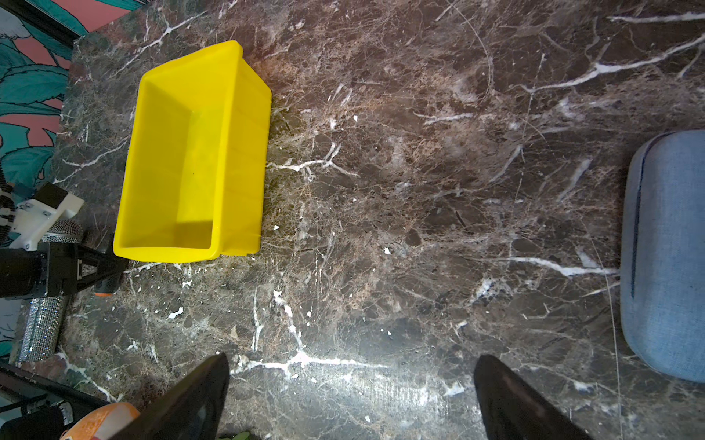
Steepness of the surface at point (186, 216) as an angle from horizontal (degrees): 5°
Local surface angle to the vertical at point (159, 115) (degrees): 7°
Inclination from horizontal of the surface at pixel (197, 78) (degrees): 78°
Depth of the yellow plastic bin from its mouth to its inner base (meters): 0.068 metres
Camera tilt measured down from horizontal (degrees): 68°
